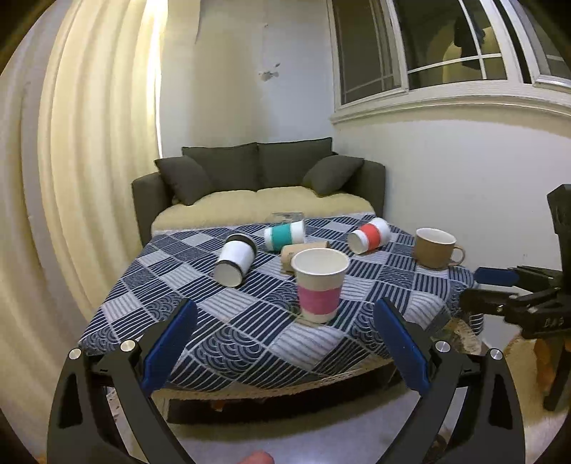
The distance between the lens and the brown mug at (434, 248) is 38.4 centimeters.
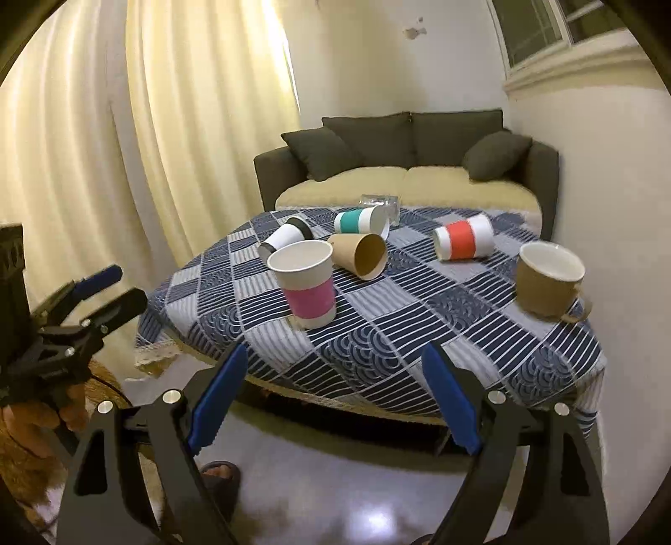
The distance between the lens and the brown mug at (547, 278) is 21.4 centimeters.
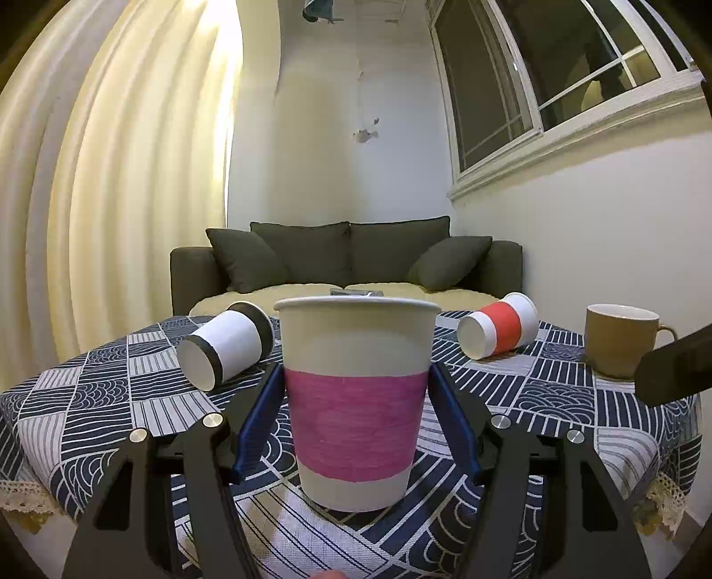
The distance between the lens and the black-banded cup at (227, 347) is 23.0 centimeters.
